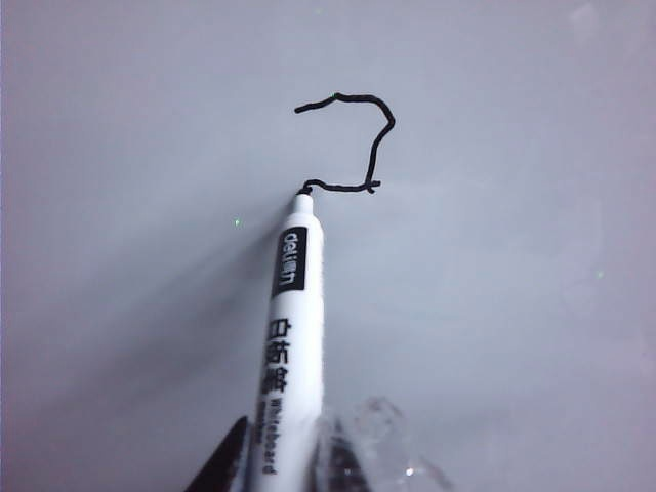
I need to know which is nearer the camera, the marker pen located at [287, 338] or the point at [486, 420].
Answer:
The marker pen located at [287, 338].
How far does the camera sit from the point at [151, 253] in centimeters? Roughly is fine.
Answer:
18 cm.
camera to the point at [124, 98] distance pls
Answer in centimeters. Roughly is fine.
Answer:
17 cm.
Estimate the distance from the camera to the point at [90, 95]. Answer in centimeters. Roughly is fine.
Answer:
17 cm.
How far is the point at [365, 164] from where the picture was taken in centimeters? Roughly is fine.
Answer:
16 cm.
I want to know how far the point at [537, 342] is from the camera. Answer in centimeters. Roughly is fine.
Answer:
16 cm.
Calculate the distance from the point at [250, 150] to the marker pen located at [287, 338]. Answer in centimeters. Roughly is fine.
Answer:
8 cm.
